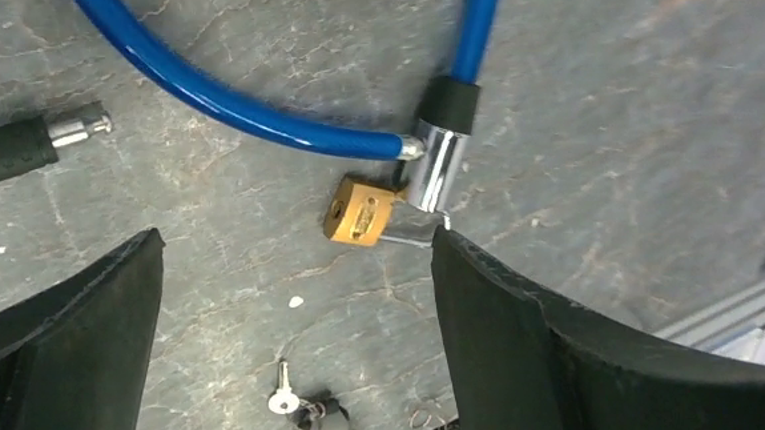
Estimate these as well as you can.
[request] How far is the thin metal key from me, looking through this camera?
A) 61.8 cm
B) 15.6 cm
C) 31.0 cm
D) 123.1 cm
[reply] C) 31.0 cm
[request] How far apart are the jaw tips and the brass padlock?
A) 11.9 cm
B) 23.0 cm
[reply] A) 11.9 cm
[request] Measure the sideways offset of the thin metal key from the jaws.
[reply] 1.1 cm to the left
